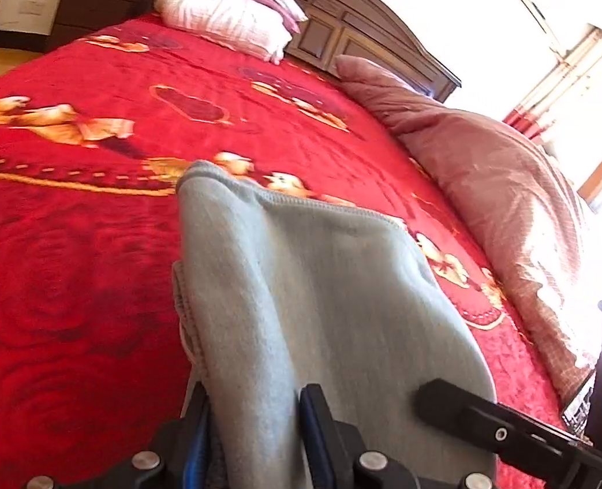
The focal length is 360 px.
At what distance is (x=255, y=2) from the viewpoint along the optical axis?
1224 millimetres

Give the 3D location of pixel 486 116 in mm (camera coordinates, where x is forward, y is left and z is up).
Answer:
(975, -603, 427)

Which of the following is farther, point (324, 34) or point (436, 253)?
point (324, 34)

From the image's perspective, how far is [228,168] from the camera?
41.0 cm

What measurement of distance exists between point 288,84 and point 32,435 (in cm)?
122.9

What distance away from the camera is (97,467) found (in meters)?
0.121

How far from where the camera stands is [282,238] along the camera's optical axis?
0.171 meters

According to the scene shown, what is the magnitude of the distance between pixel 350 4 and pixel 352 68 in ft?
2.118

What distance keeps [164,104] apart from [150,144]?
6.50 inches

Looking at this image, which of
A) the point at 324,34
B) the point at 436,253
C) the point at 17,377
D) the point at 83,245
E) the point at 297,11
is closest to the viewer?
the point at 17,377

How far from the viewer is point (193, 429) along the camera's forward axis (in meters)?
0.080

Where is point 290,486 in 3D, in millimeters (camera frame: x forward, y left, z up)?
(85, 1, -69)

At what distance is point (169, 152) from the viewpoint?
369 millimetres

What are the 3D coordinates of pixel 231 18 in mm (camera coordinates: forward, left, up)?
(1176, 233, 912)

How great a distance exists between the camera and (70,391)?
14.0 cm

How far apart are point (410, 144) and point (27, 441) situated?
1417mm

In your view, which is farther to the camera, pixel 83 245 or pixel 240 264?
pixel 83 245

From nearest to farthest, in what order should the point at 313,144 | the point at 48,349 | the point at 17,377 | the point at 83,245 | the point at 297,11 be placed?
the point at 17,377 → the point at 48,349 → the point at 83,245 → the point at 313,144 → the point at 297,11

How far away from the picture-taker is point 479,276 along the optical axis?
65.7 cm

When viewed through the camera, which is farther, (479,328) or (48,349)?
(479,328)

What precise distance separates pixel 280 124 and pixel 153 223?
47.2cm

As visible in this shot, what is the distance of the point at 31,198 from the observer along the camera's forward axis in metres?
0.213

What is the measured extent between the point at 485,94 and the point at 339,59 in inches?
58.25
